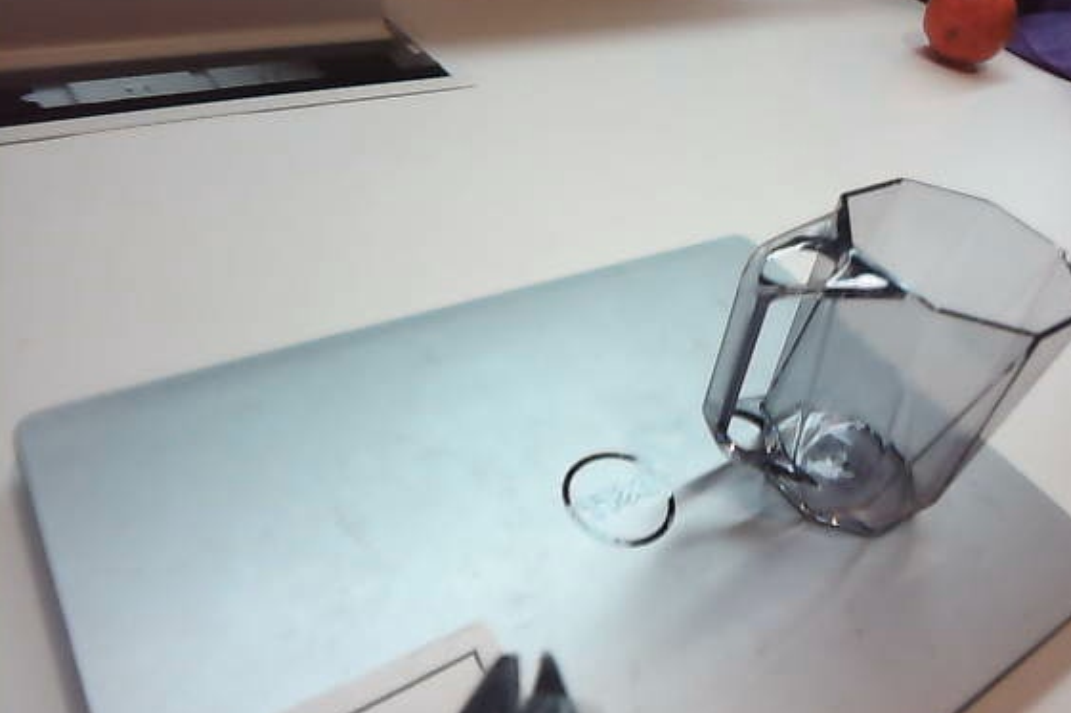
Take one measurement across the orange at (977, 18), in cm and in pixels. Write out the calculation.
Real span ≈ 7.4 cm
Endpoints: (926, 6), (1012, 27)
Span in the image = √((1012 − 926)² + (27 − 6)²) = 89 px
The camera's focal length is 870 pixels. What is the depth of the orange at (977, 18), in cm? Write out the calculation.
Depth = focal length × real span / span in the image = 870 × 7.4 / 89 = 72.3 cm
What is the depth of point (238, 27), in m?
0.545
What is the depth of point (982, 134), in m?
0.669
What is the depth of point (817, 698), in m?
0.259
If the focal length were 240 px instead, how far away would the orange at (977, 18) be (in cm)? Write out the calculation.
Depth = focal length × real span / span in the image = 240 × 7.4 / 89 = 20.0 cm
